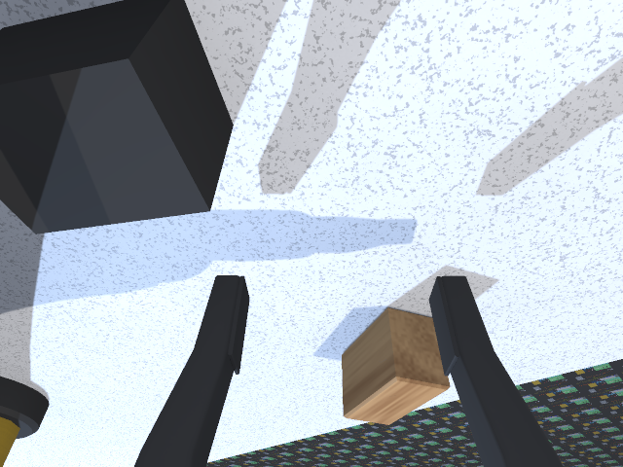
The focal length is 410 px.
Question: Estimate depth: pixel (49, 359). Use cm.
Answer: 25.4

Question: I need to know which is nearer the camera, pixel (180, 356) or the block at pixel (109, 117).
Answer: block at pixel (109, 117)

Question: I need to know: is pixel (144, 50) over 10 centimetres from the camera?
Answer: no

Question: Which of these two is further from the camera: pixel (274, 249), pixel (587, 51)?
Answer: pixel (274, 249)

